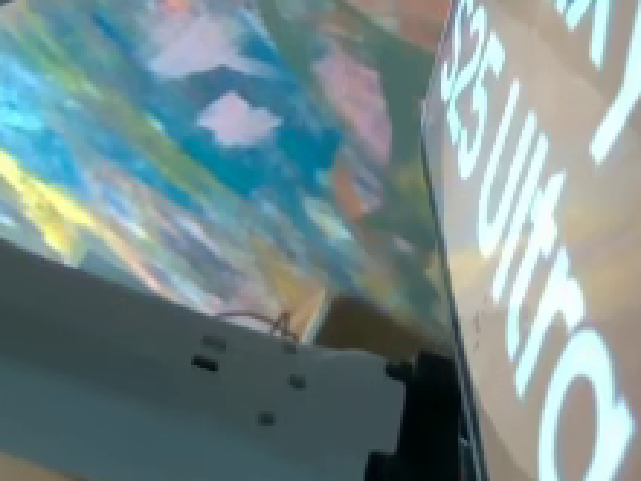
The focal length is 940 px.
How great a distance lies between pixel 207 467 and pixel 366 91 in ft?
2.88

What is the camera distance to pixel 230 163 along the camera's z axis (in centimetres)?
140.8

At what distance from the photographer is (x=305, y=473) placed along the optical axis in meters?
0.29

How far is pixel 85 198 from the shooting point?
5.622 ft

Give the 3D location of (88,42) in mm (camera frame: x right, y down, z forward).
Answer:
(-295, -259, 1306)

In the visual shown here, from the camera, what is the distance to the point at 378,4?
3.269 ft

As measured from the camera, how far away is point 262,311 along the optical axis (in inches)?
71.35

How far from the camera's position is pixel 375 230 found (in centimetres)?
139.2

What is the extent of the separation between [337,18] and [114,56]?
1.266ft

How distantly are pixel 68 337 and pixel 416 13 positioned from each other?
751mm

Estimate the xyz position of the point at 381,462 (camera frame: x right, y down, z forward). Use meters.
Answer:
(0.020, 0.071, 0.298)

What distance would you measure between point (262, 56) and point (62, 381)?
910 mm

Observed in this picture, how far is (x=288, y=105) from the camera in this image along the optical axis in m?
1.23

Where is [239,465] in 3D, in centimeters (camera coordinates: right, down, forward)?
(-2.4, 6.9, 29.3)

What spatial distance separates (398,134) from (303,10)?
204 mm

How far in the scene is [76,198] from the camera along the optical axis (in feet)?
5.66

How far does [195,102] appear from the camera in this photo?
51.77 inches
